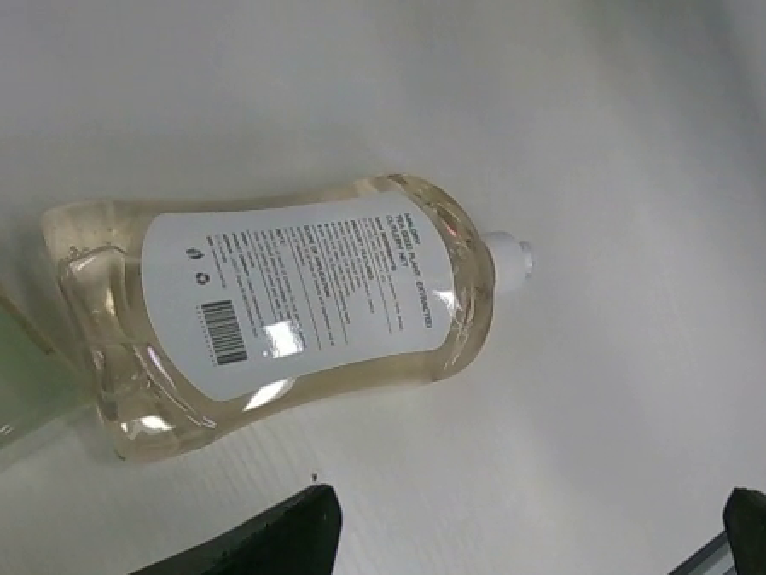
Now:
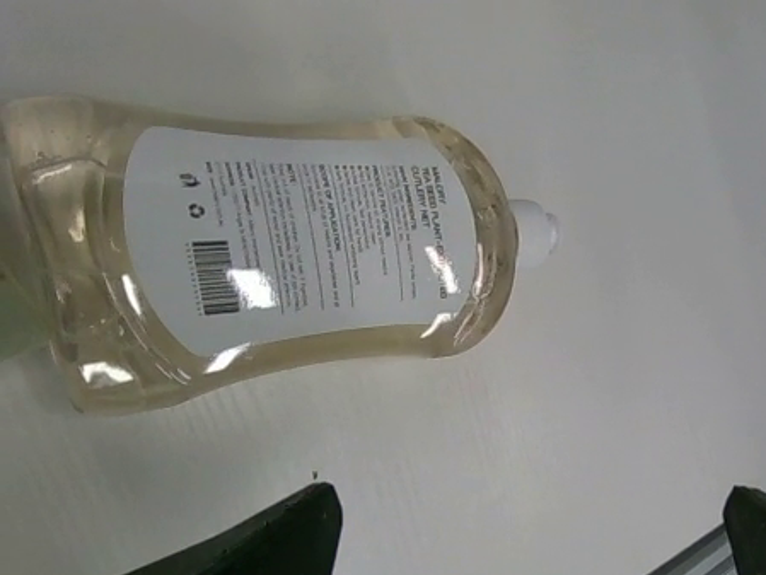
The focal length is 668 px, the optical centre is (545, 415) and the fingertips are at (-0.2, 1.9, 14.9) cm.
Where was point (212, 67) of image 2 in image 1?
[211, 158]
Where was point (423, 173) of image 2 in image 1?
[397, 220]
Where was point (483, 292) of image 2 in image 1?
[465, 318]
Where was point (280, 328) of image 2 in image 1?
[286, 369]
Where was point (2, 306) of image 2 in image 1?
[51, 372]
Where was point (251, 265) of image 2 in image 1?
[253, 318]
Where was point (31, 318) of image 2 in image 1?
[76, 383]
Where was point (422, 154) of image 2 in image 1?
[395, 204]
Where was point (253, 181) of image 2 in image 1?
[248, 247]
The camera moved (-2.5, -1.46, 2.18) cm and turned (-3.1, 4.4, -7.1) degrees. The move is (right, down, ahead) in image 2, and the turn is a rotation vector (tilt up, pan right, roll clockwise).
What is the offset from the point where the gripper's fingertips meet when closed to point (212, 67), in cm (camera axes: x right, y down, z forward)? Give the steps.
Same point in image 1: (211, 158)
Lens distortion: small
With the camera's turn undone = (211, 158) rotated by (3.1, -4.4, 7.1) degrees = (175, 58)
Parallax in x = 175 - 212 = -37 px
Pixels from centre = 175 - 545 = -370 px
Depth = (focal length · move right - pixels from centre · move ahead) / parallax = (668 · (-2.5) - (-370) · 2.18) / (-37) = (-1670 - (-806.6)) / (-37) = -863.4 / (-37) = 23.3 cm
Right of the camera ≈ -11.8 cm
Down from the camera ≈ -12.3 cm
Offset = (right, down, depth) - fingertips = (-11.8, -12.3, 23.3) - (-0.2, 1.9, 14.9) = (-11.6, -14.2, 8.4) cm
Between the fingers? no
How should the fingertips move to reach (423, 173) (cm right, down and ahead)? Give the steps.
Same point in image 1: (397, 220)
Lens distortion: small
With the camera's turn undone = (397, 220) rotated by (3.1, -4.4, 7.1) degrees = (368, 155)
Parallax in x = 368 - 423 = -55 px
Pixels from centre = 368 - 545 = -177 px
Depth = (focal length · move right - pixels from centre · move ahead) / parallax = (668 · (-2.5) - (-177) · 2.18) / (-55) = (-1670 - (-385.86)) / (-55) = -1284.14 / (-55) = 23.3 cm
Right of the camera = (x - centre x) · depth / focal length = (423 - 545) · 23.3 / 668 = -4.3 cm
Down from the camera = (y - centre y) · depth / focal length = (173 - 415) · 23.3 / 668 = -8.4 cm
Offset = (right, down, depth) - fingertips = (-4.3, -8.4, 23.3) - (-0.2, 1.9, 14.9) = (-4.1, -10.3, 8.4) cm
Between the fingers? no
